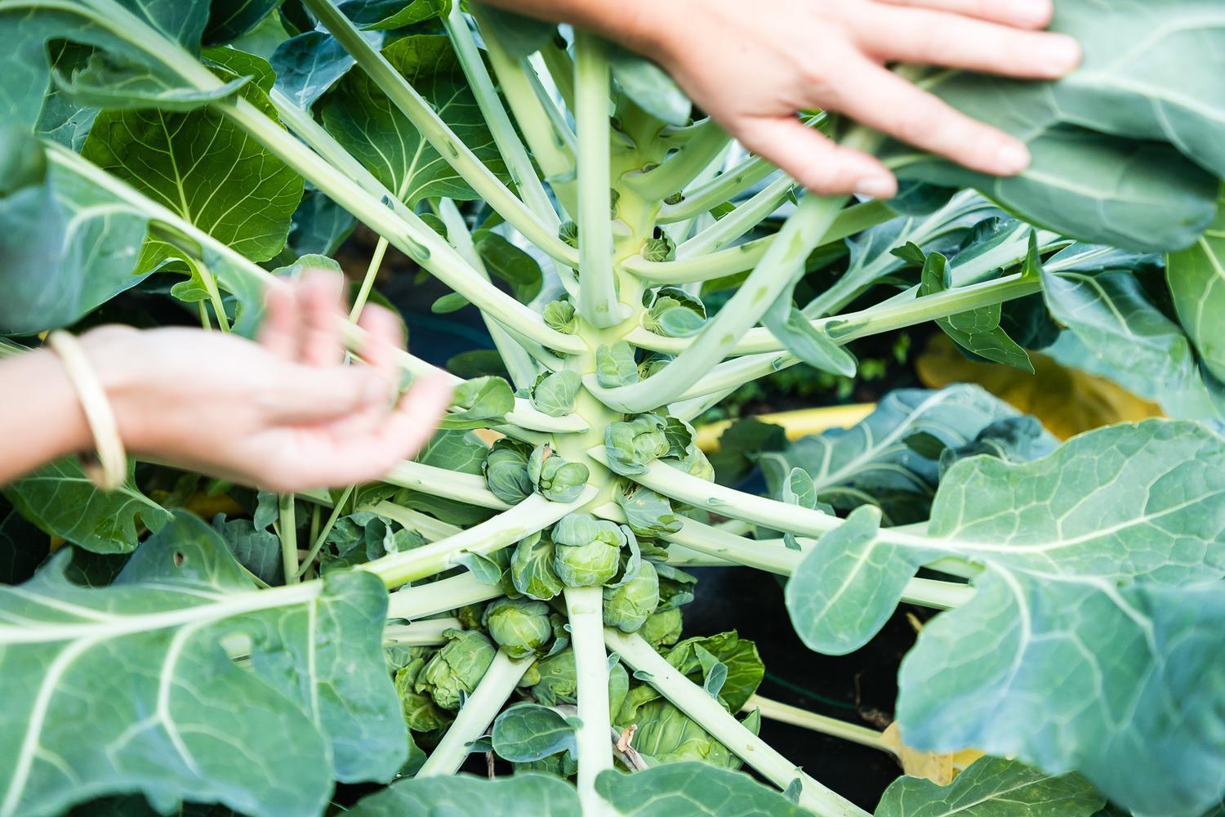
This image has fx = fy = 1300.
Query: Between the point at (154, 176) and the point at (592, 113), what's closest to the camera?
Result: the point at (592, 113)
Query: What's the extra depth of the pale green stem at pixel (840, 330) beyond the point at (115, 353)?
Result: about 17.8 cm
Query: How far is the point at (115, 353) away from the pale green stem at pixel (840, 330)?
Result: about 31.6 cm
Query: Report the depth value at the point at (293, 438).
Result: about 43.3 cm
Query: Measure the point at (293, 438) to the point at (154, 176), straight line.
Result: about 23.0 cm
